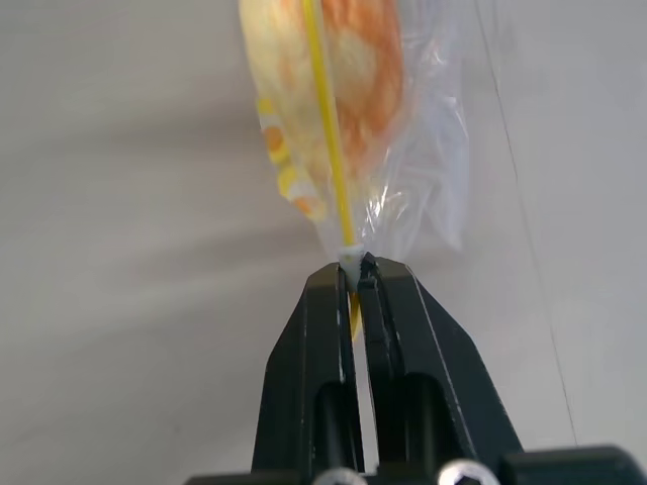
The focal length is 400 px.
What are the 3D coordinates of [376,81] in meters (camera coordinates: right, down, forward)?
(0.019, -0.052, 0.131)

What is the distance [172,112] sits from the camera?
0.128 metres

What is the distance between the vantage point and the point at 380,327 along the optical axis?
0.072 m

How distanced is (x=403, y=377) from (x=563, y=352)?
0.577 ft

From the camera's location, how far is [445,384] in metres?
0.061

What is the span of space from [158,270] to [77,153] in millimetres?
42

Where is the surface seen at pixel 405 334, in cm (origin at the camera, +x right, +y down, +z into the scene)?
(1.5, 1.6, 6.7)

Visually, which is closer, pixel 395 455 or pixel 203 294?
pixel 395 455

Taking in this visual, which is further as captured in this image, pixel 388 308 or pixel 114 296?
pixel 114 296

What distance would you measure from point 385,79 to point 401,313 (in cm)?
9.1

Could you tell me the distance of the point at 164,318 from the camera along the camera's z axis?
0.398 feet

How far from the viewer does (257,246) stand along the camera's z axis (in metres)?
0.132

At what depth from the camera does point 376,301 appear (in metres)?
0.078

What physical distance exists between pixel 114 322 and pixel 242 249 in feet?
0.143

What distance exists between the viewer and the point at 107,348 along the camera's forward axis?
4.54 inches

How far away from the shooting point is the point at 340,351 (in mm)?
67

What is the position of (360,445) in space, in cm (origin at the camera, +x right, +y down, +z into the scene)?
(0.7, 3.5, 6.6)

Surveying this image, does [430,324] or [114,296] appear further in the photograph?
[114,296]

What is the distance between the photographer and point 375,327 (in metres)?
0.072

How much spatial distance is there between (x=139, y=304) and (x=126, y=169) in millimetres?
42

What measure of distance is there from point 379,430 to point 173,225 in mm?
89
